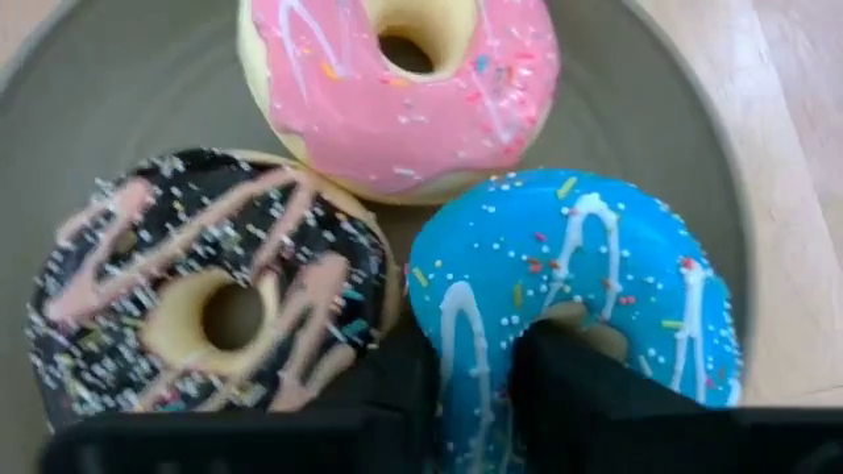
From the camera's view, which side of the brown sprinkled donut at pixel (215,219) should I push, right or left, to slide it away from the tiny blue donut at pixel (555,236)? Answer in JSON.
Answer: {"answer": "right"}
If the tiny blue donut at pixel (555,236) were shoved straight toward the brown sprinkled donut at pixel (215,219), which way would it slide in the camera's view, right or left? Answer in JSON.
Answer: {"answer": "left"}
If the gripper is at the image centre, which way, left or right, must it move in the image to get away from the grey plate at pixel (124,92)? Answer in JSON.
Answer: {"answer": "right"}
